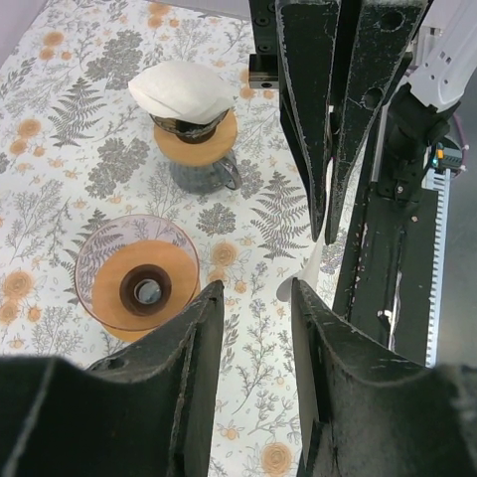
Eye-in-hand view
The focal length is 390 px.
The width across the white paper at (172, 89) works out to 7 cm.
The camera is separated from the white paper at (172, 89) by 49 cm.
